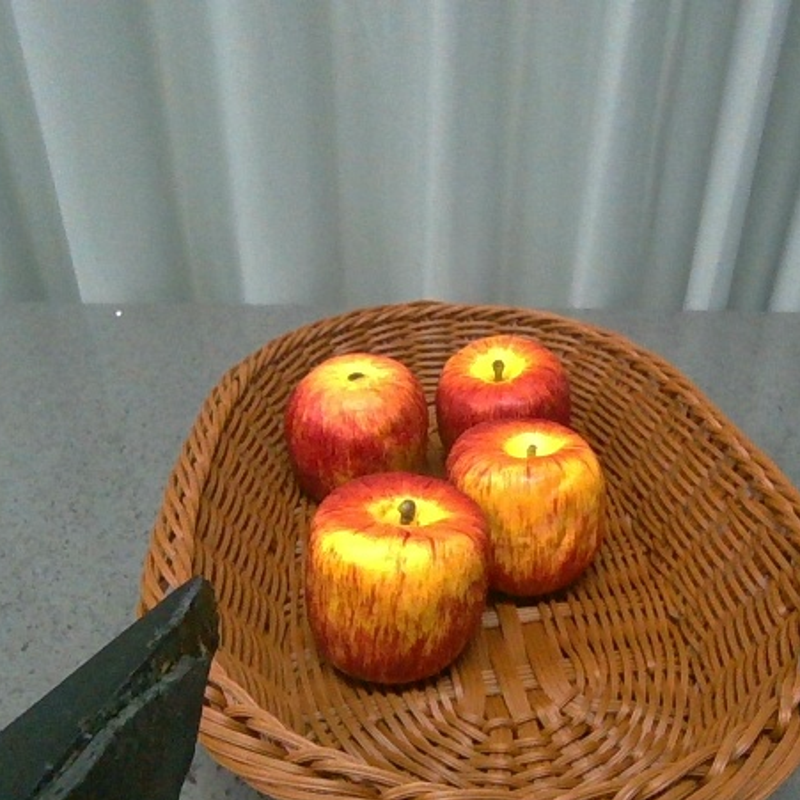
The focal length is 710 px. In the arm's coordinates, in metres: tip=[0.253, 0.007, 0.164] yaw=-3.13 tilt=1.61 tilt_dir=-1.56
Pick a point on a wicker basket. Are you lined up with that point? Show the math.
Wicker basket: pixel (625, 710)
Where the gripper would land if it went straight down: below the picture
Gap right in the picture ≈ 0.060 m
Gap up in the picture ≈ 0.094 m
Picture right, in the arm's axes = (cos(yaw), sin(yaw)) = (cos(-3.13), sin(-3.13)) = (-1.000, -0.012)
Picture up, in the arm's axes = (-sin(yaw), cos(yaw)) = (0.012, -1.000)
Move = gap right × picture right + gap up × picture up = 0.060 × (-1.000, -0.012) + 0.094 × (0.012, -1.000) = (-0.059, -0.095) m
New position = tip + move = (0.253, 0.007) + (-0.059, -0.095) = (0.194, -0.088) m
Length of the move = √((-0.059)² + (-0.095)²) = 0.112 m
Lined up (within 0.02 m)? 0.112 ≥ 0.02, so no
